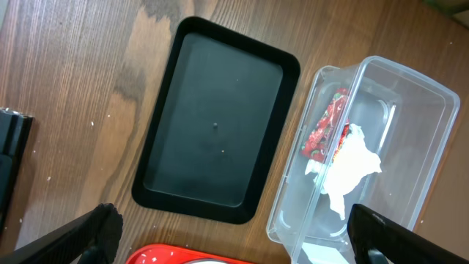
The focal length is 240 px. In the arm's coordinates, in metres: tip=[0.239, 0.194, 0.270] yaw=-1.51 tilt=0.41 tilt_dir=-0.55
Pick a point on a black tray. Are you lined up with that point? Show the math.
Black tray: pixel (230, 79)
Going straight down, the gripper lands at: (190, 132)
Gap right in the image ≈ 0.063 m
Gap up in the image ≈ 0.082 m
Image right, in the arm's axes = (cos(yaw), sin(yaw)) = (cos(-1.51), sin(-1.51)) = (0.061, -0.998)
Image up, in the arm's axes = (-sin(yaw), cos(yaw)) = (0.998, 0.061)
Move = gap right * image right + gap up * image up = 0.063 * (0.061, -0.998) + 0.082 * (0.998, 0.061) = (0.086, -0.058) m
Target = tip + move = (0.239, 0.194) + (0.086, -0.058) = (0.325, 0.136) m
Length of the move = sqrt(0.086^2 + (-0.058)^2) = 0.104 m
Lined up (within 0.02 m)? 0.104 >= 0.02, so no
